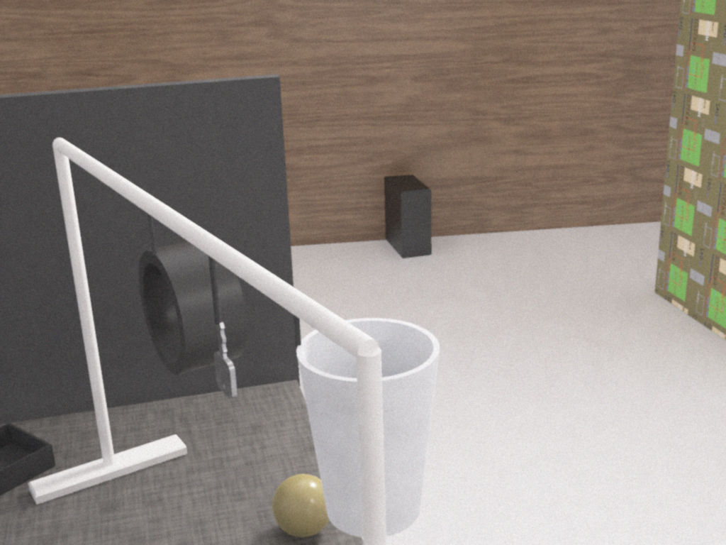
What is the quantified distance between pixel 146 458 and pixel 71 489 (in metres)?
0.081

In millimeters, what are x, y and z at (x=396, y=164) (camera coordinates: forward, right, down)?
(3542, 131, -416)

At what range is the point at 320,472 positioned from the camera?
49.1 cm

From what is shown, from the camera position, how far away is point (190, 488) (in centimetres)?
93.1

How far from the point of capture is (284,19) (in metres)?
3.303

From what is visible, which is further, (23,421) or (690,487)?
(690,487)

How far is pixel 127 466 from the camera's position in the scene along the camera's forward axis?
0.954 m

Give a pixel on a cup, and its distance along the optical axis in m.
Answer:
(398,419), 0.456 m

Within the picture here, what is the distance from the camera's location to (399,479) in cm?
47.5

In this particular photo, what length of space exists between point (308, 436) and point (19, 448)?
1.044ft

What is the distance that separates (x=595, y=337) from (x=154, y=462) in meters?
2.015

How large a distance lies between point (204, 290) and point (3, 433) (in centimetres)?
48.7

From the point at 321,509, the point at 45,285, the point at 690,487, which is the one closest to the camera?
the point at 321,509

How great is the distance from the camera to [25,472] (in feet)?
3.115

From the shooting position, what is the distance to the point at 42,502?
2.998ft

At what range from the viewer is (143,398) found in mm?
1148

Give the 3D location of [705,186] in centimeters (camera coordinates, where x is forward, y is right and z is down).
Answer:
(271.1, 101.5, -25.6)

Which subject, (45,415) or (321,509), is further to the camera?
(45,415)
